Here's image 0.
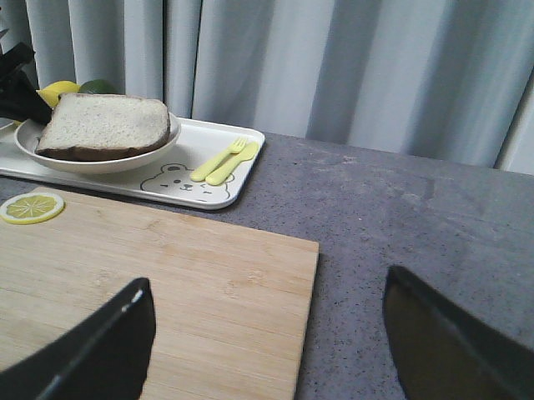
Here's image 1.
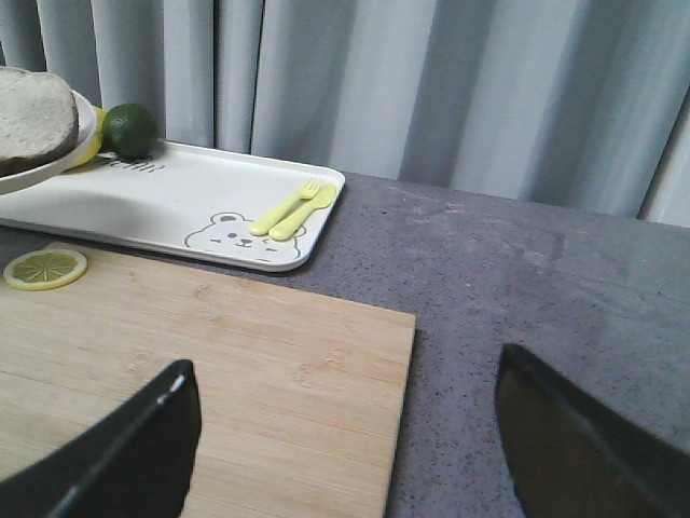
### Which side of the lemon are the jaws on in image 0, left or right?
right

